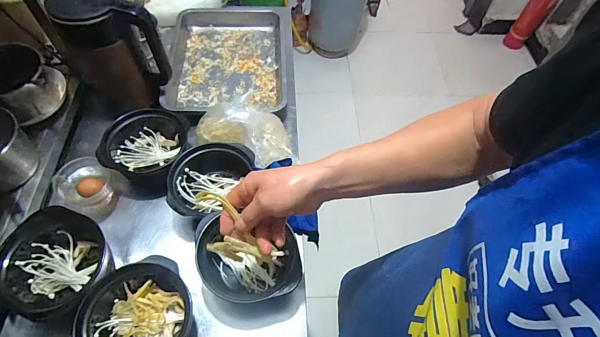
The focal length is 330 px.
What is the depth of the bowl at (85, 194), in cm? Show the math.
Edges: (52, 194), (118, 194)
Real size ≈ 13.4 cm
Apparent size = 118 - 52 = 66 px
Depth = focal length * real size / apparent size = 330 * 13.4 / 66 = 67.0 cm
